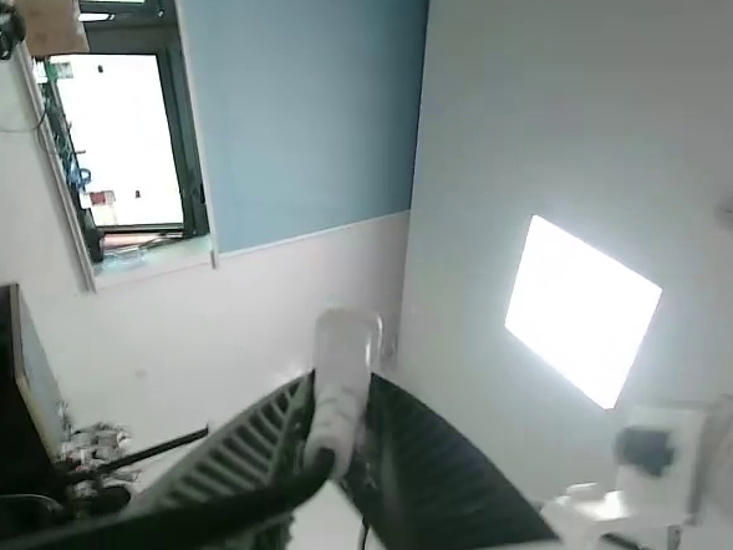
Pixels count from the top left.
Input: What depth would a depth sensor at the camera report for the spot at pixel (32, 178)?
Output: 1.95 metres.
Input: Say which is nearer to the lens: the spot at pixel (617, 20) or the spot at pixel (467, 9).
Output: The spot at pixel (617, 20).
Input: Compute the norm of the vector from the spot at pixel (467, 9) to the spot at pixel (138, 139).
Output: 1.29 metres.
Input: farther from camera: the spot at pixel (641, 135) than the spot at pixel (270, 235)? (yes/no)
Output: No.
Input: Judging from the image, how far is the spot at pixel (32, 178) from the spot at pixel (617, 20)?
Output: 1.91 metres.
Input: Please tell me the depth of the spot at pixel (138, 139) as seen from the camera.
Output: 2.11 metres.
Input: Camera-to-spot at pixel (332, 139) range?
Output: 2.26 metres.
